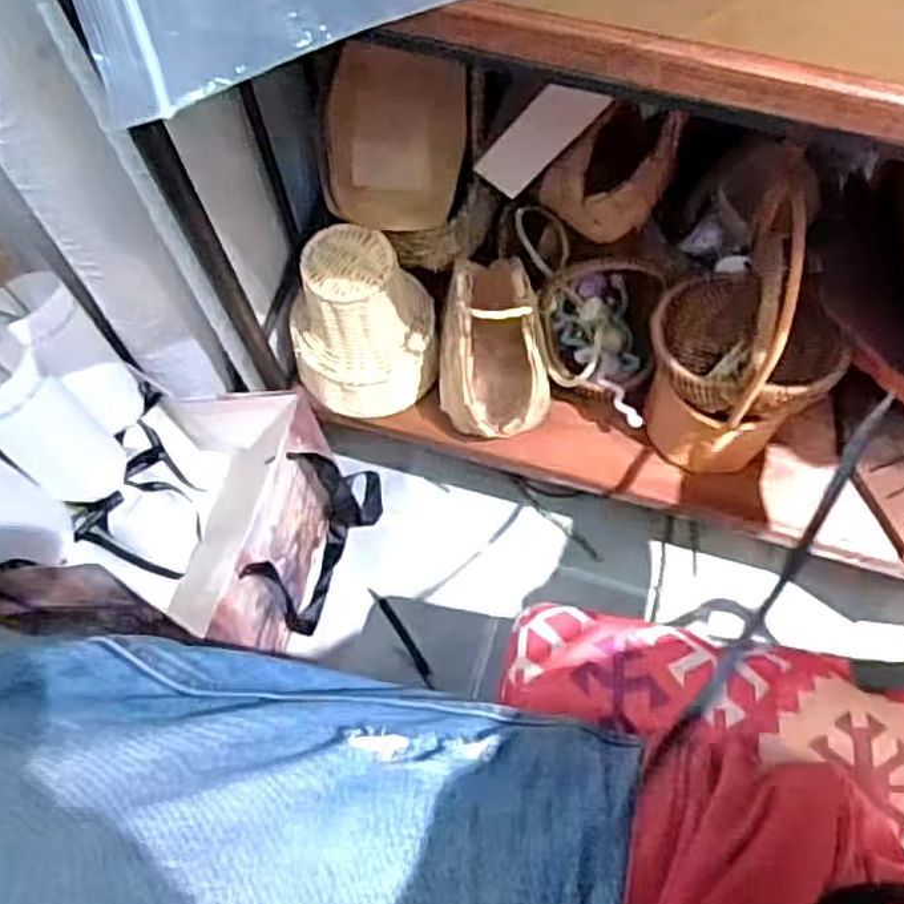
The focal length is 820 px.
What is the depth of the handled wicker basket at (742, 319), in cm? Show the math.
Endpoints: (800, 156), (683, 469)
Physical size ≈ 27.8 cm
Size in the image = sqrt((800 - 683)^2 + (469 - 156)^2) = 334 px
Depth = focal length * physical size / size in the image = 820 * 27.8 / 334 = 68.3 cm
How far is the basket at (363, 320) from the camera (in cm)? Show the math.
Endpoints: (355, 224), (355, 419)
Physical size ≈ 18.1 cm
Size in the image = 419 - 224 = 195 px
Depth = focal length * physical size / size in the image = 820 * 18.1 / 195 = 76.1 cm
